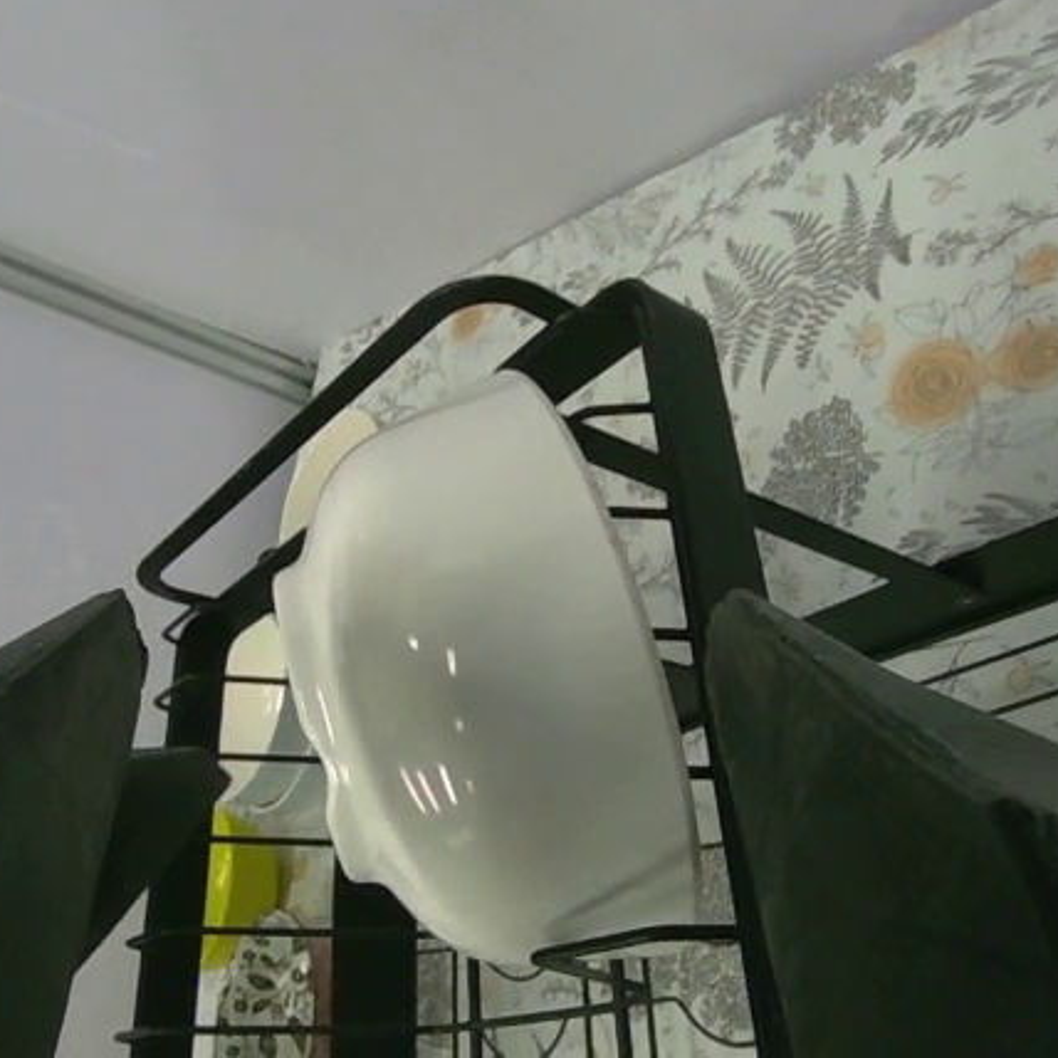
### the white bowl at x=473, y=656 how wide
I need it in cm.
5.6 centimeters

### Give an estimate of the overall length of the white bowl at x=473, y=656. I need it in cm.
8.7 centimeters

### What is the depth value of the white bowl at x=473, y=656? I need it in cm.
16.4 centimeters

